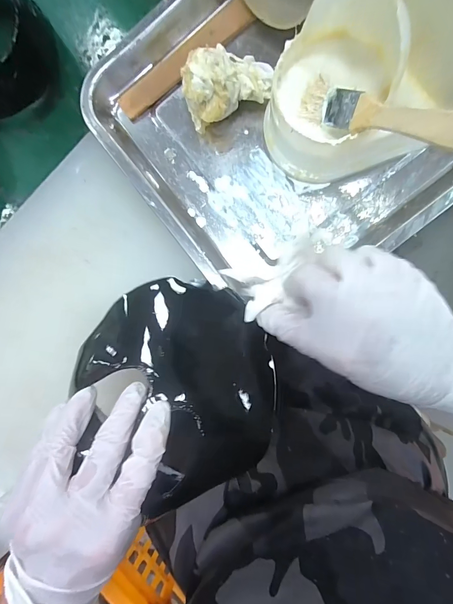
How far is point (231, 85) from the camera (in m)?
0.243
